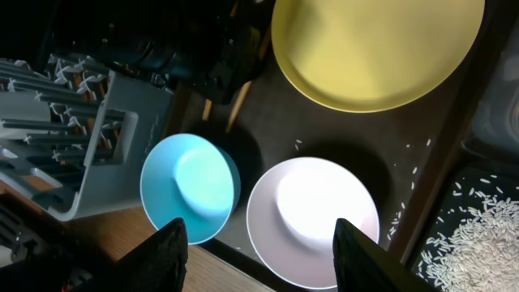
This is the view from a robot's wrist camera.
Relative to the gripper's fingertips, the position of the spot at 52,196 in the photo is higher.
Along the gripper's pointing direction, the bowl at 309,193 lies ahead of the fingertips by 6 inches.
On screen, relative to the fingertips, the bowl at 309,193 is higher.
